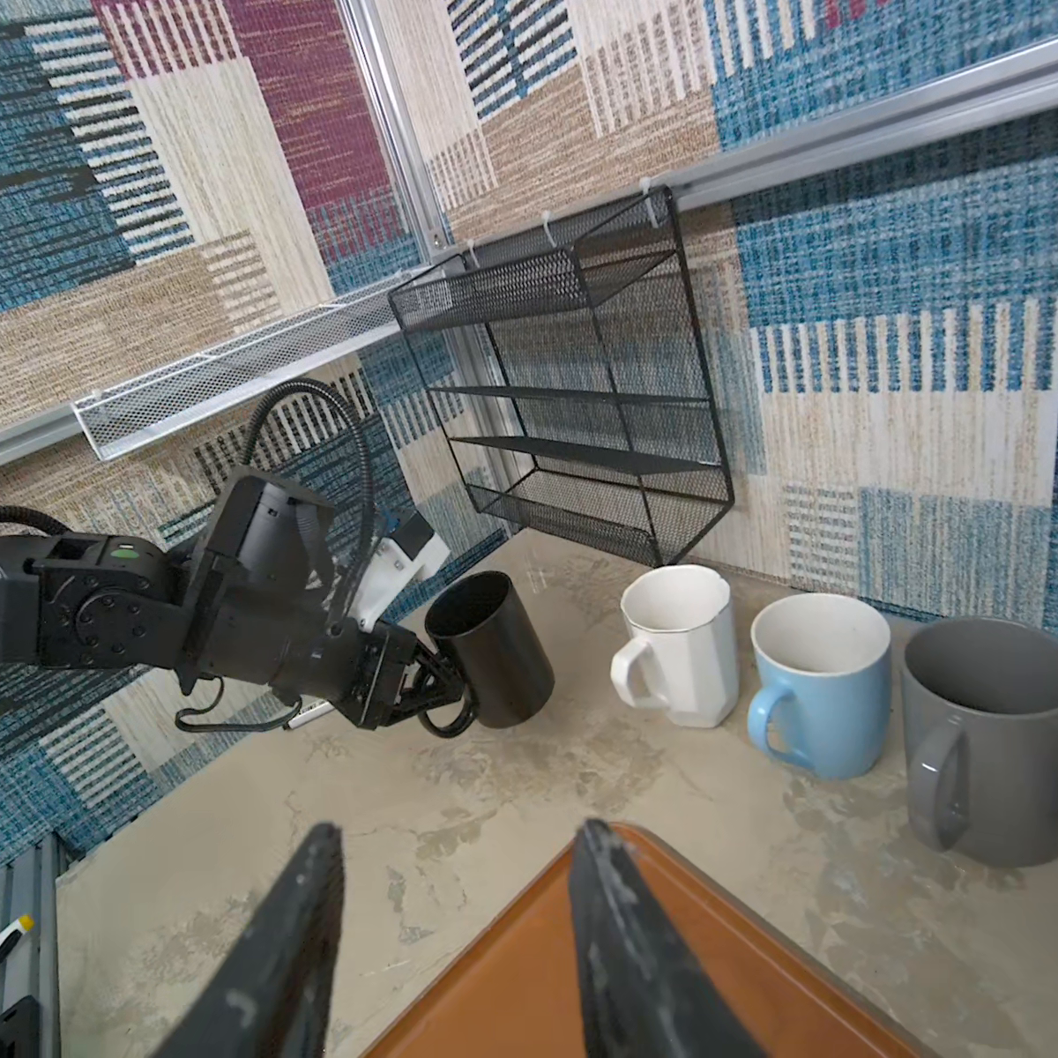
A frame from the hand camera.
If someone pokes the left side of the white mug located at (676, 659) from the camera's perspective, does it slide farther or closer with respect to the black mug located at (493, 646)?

farther

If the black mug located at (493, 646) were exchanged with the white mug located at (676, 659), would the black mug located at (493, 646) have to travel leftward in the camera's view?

no

